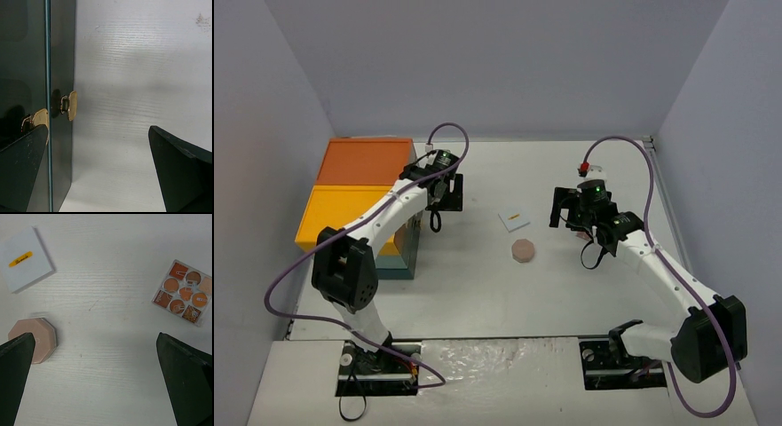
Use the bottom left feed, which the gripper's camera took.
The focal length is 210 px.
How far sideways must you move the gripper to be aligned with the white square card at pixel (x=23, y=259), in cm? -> 11 centimeters to the left, roughly.
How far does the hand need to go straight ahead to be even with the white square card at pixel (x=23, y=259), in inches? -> 7 inches or so.
